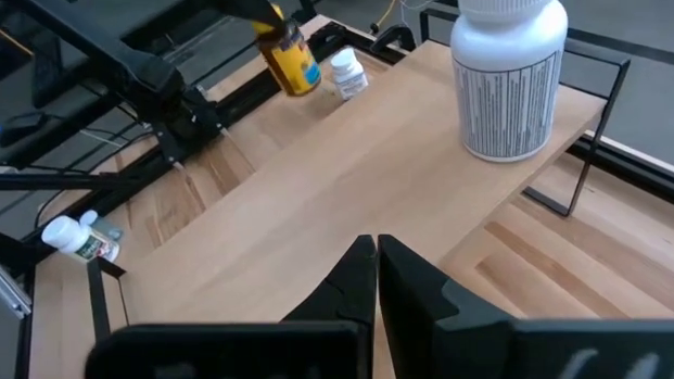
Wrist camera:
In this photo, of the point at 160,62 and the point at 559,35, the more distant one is the point at 160,62.
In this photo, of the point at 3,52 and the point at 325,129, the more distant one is the point at 3,52.
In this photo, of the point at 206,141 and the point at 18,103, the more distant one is the point at 18,103.
